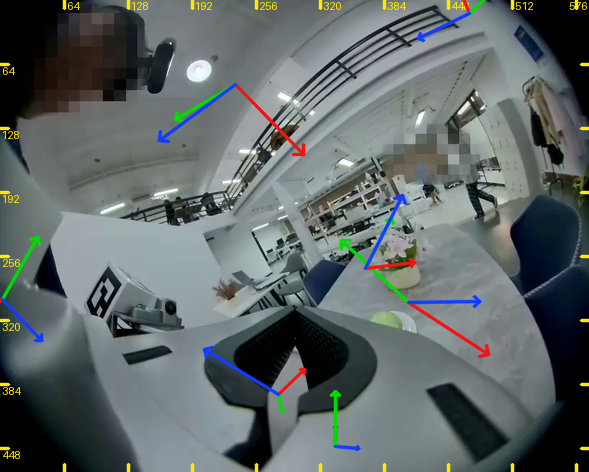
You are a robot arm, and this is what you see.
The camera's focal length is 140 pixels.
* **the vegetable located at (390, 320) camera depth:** 0.3 meters
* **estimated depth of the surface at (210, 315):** 2.2 meters
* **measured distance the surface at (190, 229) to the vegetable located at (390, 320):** 3.3 meters
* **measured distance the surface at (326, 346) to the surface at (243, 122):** 5.1 meters
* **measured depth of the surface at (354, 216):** 2.4 meters
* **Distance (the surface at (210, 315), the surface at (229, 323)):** 3.0 meters
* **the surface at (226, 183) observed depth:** 5.4 meters
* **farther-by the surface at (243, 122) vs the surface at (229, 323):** 3.4 meters
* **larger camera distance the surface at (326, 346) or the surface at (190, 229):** the surface at (190, 229)
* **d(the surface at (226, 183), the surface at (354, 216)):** 5.3 meters
